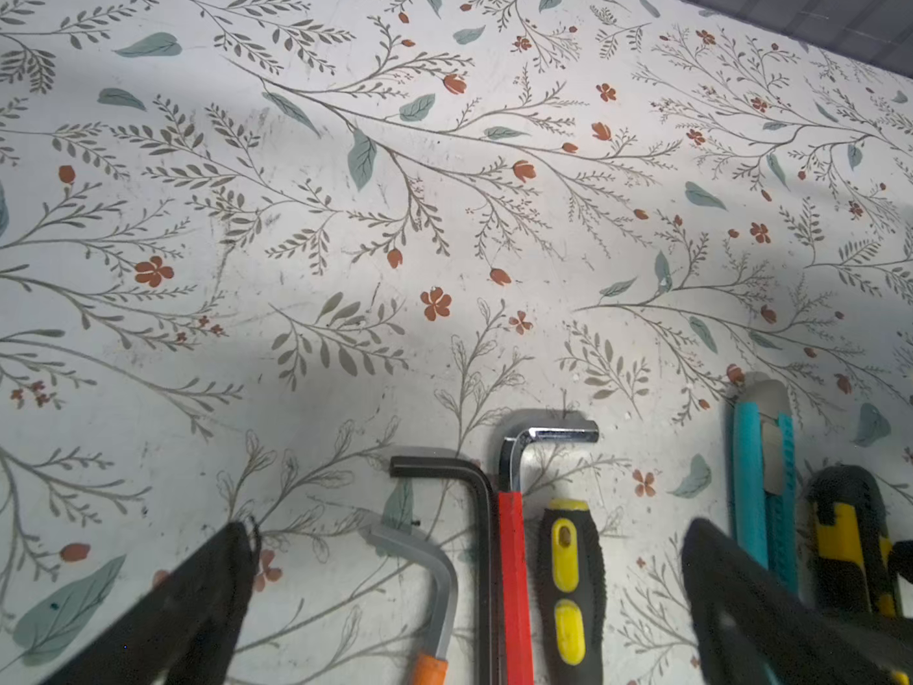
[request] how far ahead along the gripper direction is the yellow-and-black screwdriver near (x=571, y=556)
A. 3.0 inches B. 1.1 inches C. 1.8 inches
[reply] C
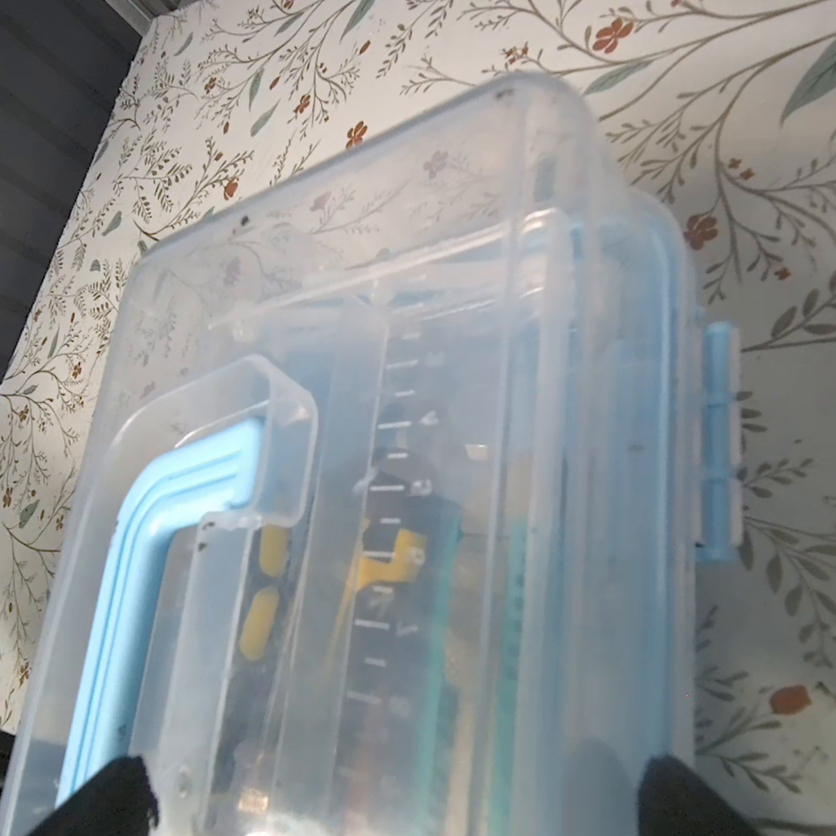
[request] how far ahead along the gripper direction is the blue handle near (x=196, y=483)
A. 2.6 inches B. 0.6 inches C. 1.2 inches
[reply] A
